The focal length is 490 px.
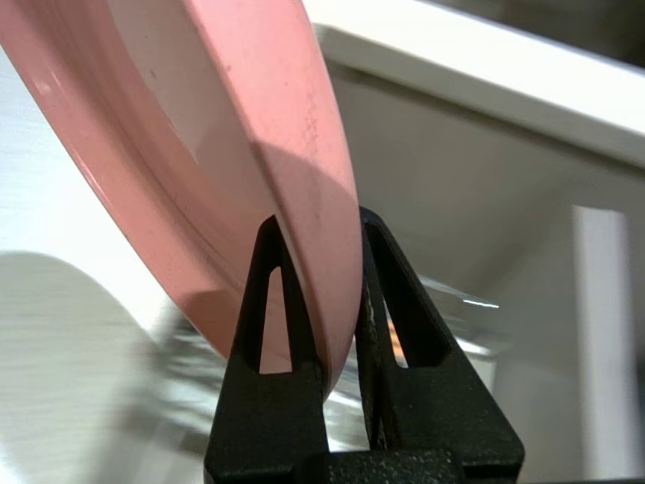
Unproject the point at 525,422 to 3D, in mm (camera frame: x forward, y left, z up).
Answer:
(551, -223, -200)

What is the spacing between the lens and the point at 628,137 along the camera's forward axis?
1.677 feet

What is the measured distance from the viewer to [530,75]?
1.683 feet

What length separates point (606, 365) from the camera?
46.1 cm

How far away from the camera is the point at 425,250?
0.78 metres

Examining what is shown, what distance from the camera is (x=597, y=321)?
481 mm

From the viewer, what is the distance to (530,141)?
1.853 feet

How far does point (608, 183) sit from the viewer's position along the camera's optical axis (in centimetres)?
57.9

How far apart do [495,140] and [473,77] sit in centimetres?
10.3

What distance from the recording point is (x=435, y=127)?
591mm

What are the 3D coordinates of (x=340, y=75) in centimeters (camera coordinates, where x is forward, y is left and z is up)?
(55.4, -1.9, 18.8)

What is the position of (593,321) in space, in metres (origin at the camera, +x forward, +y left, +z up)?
(0.480, -0.258, -0.076)

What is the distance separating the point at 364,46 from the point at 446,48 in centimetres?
8.4

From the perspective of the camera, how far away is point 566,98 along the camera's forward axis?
50.6 cm
